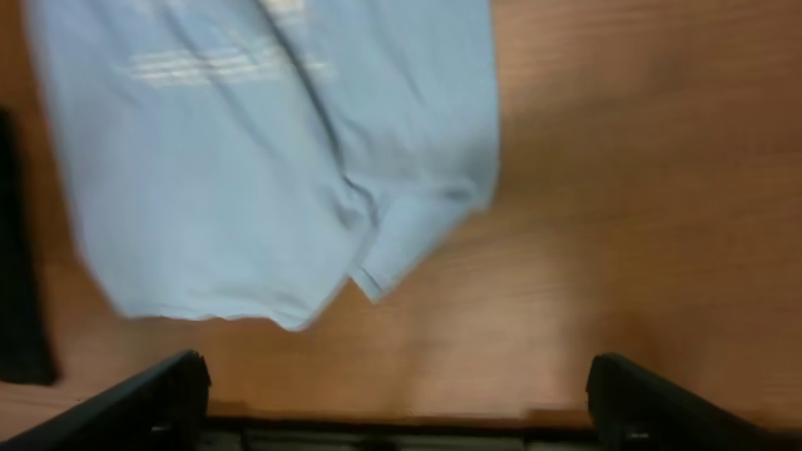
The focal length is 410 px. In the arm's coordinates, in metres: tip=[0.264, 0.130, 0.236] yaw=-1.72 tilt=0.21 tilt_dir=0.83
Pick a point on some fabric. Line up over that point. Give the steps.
Fabric: pixel (263, 187)
Spot straight below the gripper: (454, 173)
Error right in the image ≈ -0.170 m
Error up in the image ≈ -0.018 m
Image right, in the arm's axes = (cos(yaw), sin(yaw)) = (cos(-1.72), sin(-1.72)) = (-0.149, -0.989)
Image up, in the arm's axes = (-sin(yaw), cos(yaw)) = (0.989, -0.149)
Move = error right × image right + error up × image up = -0.170 × (-0.149, -0.989) + (-0.018) × (0.989, -0.149) = (0.008, 0.171) m
Target = tip + move = (0.264, 0.130) + (0.008, 0.171) = (0.272, 0.301) m
Distance to move = √(0.008² + 0.171²) = 0.171 m
Lined up before the move (within 0.02 m)? 0.171 ≥ 0.02, so no
